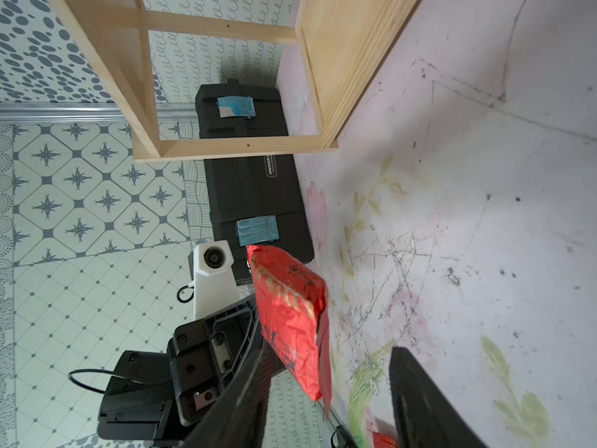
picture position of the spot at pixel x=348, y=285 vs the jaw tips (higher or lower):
higher
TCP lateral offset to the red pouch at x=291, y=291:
1.8 cm left
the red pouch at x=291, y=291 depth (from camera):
12.4 cm
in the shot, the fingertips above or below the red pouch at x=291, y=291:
below
